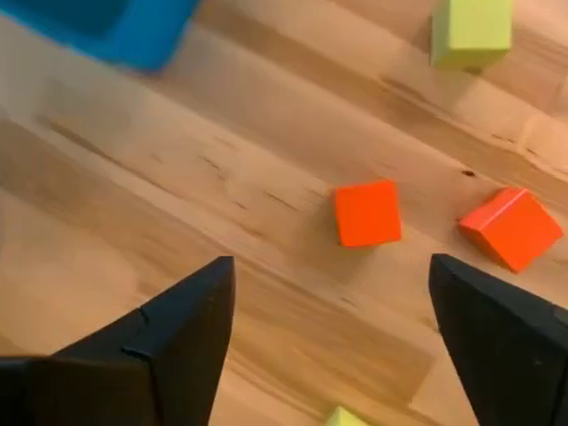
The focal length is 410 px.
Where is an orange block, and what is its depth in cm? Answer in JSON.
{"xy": [511, 227], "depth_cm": 19.6}
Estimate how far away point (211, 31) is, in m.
0.23
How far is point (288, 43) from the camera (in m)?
0.23
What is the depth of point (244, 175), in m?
0.23
